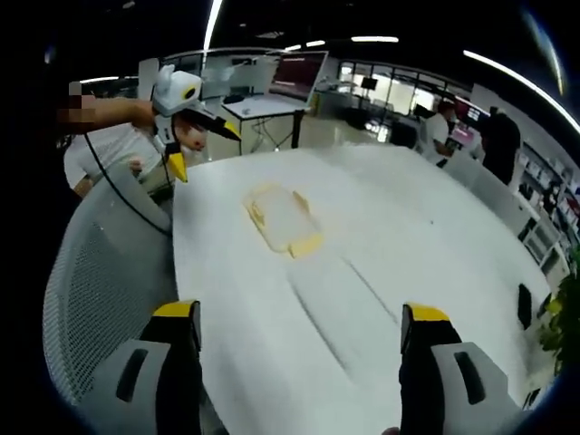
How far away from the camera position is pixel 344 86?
430.9cm

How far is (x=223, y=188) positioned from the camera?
0.444 metres

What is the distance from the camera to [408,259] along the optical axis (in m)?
0.332

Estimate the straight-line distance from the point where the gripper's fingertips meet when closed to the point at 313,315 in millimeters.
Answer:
139

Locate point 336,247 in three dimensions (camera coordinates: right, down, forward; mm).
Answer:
(70, 50, 341)

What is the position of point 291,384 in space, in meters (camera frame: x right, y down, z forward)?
(-0.008, 0.197, 0.167)

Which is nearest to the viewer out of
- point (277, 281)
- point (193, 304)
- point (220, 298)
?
point (193, 304)

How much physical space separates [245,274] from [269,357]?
13.3 centimetres

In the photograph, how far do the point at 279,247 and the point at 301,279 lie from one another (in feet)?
0.229

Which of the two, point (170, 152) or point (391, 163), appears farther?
point (391, 163)

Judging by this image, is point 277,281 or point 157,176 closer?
point 277,281

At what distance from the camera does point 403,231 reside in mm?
393

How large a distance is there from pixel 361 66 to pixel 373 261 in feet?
18.750

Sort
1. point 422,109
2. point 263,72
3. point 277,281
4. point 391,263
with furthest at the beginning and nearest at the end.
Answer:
point 263,72 → point 422,109 → point 391,263 → point 277,281

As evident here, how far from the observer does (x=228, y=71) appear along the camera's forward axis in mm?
3858

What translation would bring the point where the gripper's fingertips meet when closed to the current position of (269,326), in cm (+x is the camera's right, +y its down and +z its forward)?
(-4.9, 8.6, 9.7)

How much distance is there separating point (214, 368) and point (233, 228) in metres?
0.247

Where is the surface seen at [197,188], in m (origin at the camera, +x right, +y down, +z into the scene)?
(-0.257, -0.079, 0.436)

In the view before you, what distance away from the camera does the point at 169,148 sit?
0.232 m

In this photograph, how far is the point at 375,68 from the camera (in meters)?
3.575

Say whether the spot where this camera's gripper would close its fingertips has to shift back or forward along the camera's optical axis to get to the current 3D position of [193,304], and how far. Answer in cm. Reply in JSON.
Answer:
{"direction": "back", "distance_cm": 3.3}

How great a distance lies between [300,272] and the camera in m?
0.295

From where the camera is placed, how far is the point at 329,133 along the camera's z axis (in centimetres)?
355.8

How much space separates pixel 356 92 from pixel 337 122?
110.2 centimetres

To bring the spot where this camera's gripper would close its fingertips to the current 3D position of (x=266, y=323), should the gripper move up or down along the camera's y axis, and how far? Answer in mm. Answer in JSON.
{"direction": "down", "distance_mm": 82}

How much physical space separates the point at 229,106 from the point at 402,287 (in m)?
0.831

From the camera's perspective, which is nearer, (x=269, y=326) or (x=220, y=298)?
(x=269, y=326)
